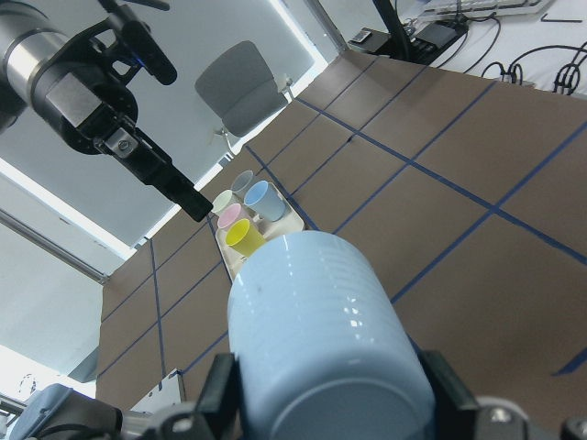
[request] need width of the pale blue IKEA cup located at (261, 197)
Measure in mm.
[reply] 64 mm
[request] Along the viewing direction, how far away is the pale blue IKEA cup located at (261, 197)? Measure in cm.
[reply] 100.5 cm
